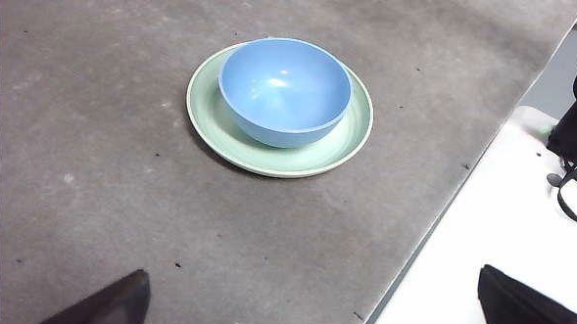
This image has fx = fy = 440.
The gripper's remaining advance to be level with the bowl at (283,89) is 401 mm.
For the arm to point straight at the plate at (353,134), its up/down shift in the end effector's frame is 63 mm down.
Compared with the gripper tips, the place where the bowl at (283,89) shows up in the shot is higher.
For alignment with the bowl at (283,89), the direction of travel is left.
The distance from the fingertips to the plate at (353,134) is 382 mm.
